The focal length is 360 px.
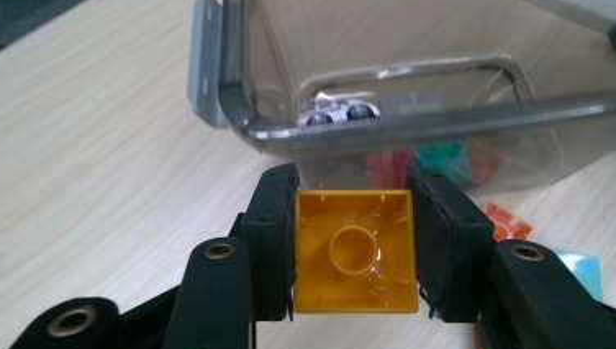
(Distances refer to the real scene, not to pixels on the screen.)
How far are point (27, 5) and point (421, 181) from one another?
6.095 ft

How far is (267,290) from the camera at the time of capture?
0.263ft

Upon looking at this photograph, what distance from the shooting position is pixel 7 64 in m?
0.365

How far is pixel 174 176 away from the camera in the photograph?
0.286 m

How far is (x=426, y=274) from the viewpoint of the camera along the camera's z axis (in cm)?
8.6

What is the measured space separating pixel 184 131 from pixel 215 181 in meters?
0.057

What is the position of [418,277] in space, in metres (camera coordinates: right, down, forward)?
(0.029, 0.027, 0.091)

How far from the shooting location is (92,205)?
28.2 cm

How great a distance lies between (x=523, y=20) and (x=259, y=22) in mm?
255

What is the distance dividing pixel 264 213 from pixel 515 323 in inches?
2.10

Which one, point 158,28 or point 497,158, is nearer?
point 497,158

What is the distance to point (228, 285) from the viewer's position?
0.207 feet

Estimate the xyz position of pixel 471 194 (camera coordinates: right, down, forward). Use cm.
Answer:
(11.3, 1.4, 24.1)

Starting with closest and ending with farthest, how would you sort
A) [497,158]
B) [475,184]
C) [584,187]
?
1. [497,158]
2. [475,184]
3. [584,187]

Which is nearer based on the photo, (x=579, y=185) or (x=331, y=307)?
(x=331, y=307)

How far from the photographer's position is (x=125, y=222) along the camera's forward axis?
0.894 ft

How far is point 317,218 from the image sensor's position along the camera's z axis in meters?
0.099

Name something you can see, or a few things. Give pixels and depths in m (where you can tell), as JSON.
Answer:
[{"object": "clear bin", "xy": [431, 123]}, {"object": "yellow block", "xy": [353, 253], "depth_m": 0.094}, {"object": "toy car", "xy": [343, 110], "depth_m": 0.241}]
